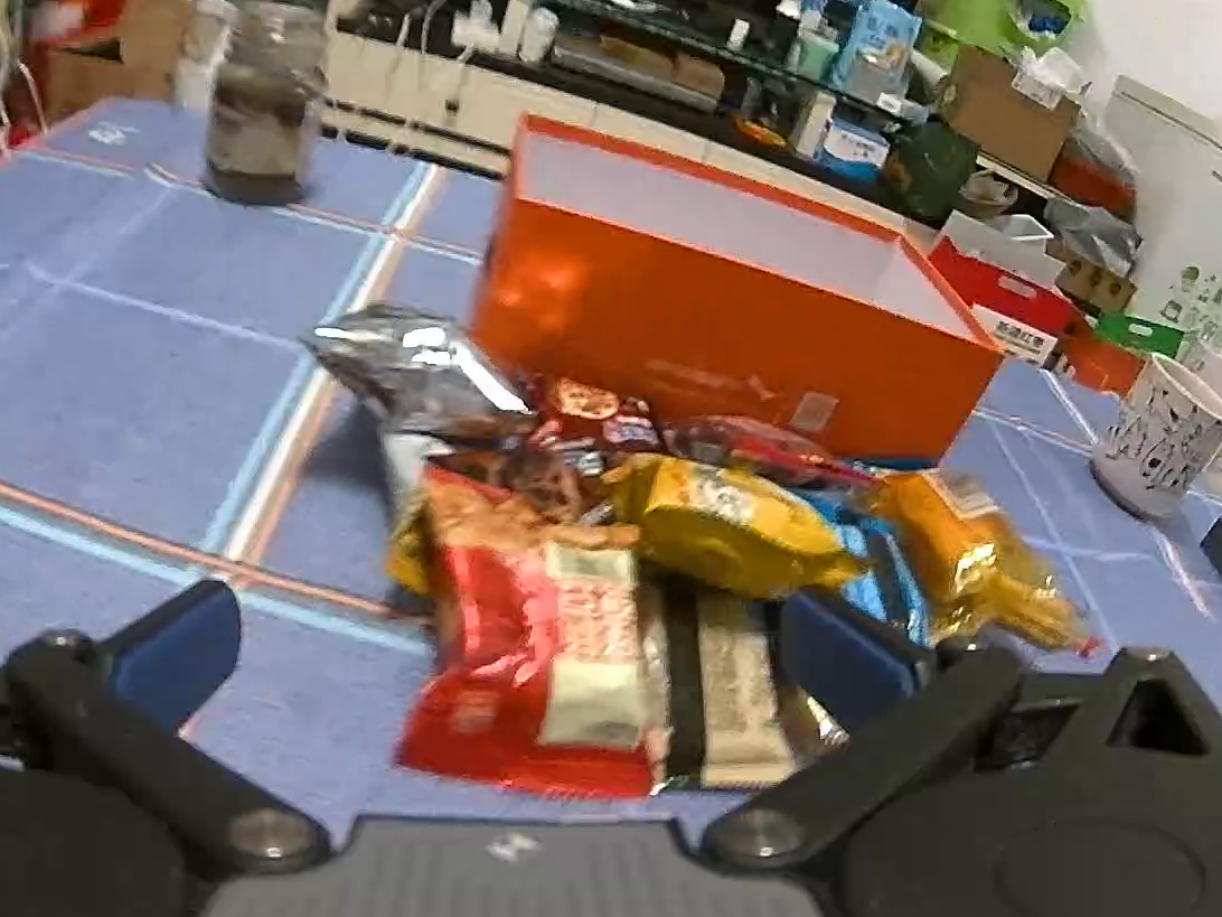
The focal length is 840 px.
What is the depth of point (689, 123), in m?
1.629
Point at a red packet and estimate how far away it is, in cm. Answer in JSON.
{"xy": [550, 652], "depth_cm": 24.7}
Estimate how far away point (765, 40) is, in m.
1.656
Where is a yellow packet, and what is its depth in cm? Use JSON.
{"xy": [729, 523], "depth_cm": 27.0}
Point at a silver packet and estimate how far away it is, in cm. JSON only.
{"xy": [421, 361], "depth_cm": 32.0}
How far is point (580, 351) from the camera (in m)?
0.412
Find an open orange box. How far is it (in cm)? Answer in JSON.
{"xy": [717, 305], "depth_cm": 40.0}
